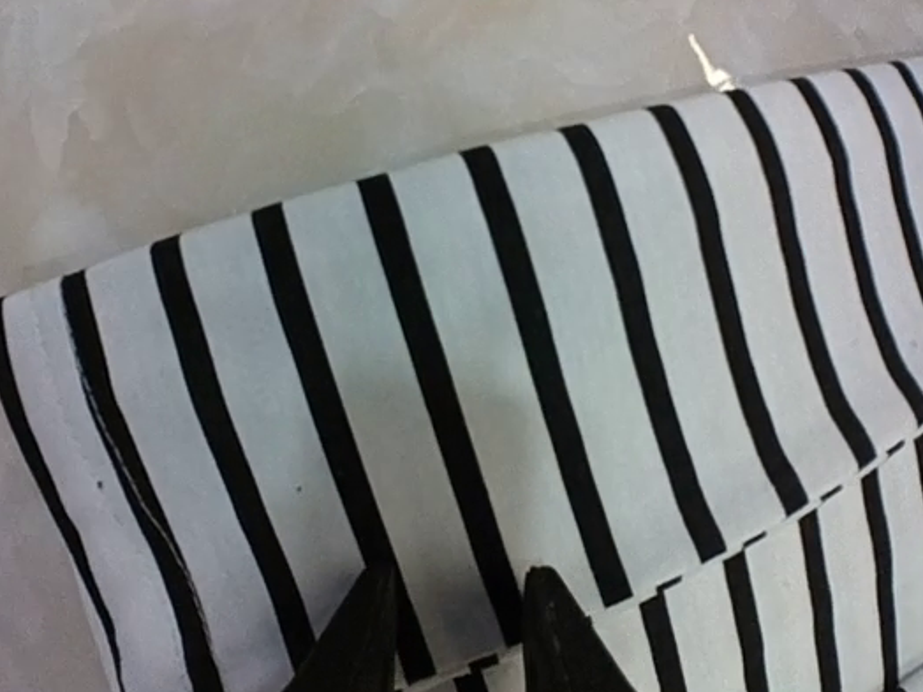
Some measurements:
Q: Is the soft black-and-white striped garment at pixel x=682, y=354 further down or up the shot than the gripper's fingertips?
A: The soft black-and-white striped garment at pixel x=682, y=354 is further up in the shot.
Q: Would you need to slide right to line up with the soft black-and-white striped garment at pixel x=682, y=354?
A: Yes.
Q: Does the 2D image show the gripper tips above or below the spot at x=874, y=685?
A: In the 2D image, the gripper tips are above the spot at x=874, y=685.
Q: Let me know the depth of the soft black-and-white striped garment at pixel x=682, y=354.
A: Maybe 4 inches.
